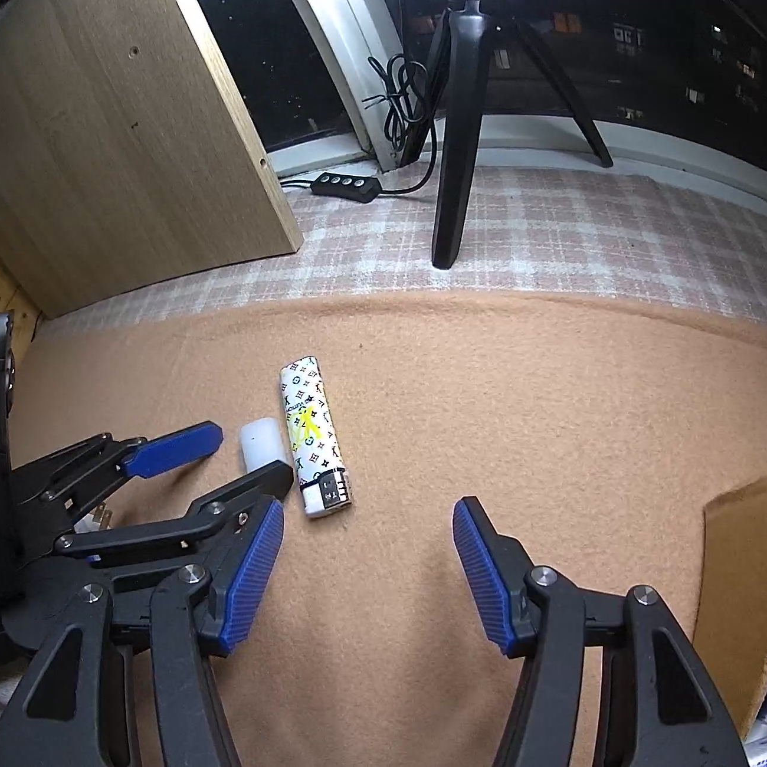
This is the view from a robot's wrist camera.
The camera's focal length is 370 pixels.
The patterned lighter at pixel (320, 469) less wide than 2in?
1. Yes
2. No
1. Yes
